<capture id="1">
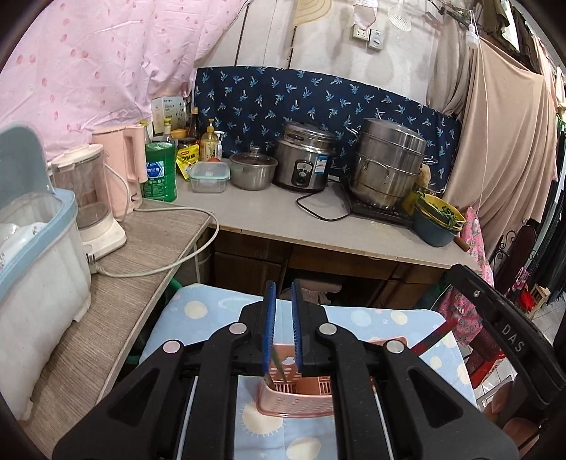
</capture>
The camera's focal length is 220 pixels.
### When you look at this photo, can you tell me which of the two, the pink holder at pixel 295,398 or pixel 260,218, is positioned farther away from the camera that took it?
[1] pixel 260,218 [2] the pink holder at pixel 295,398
[1] pixel 260,218

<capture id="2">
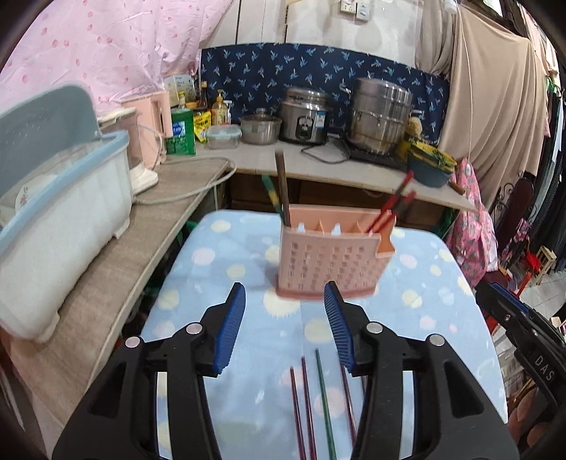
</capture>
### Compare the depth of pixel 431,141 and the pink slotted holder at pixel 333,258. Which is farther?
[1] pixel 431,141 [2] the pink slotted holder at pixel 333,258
[1] pixel 431,141

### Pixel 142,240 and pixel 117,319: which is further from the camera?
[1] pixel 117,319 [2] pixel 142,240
[2] pixel 142,240

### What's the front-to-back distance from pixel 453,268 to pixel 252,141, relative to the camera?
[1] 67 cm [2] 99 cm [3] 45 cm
[3] 45 cm

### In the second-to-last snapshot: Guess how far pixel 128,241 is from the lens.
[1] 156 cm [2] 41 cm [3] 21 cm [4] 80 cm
[2] 41 cm

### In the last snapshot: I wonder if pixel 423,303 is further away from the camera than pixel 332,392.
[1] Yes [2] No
[1] Yes

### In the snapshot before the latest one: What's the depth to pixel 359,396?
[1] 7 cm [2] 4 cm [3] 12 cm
[2] 4 cm

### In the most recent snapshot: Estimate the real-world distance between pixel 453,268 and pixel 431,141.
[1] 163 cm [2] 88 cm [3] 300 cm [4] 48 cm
[2] 88 cm

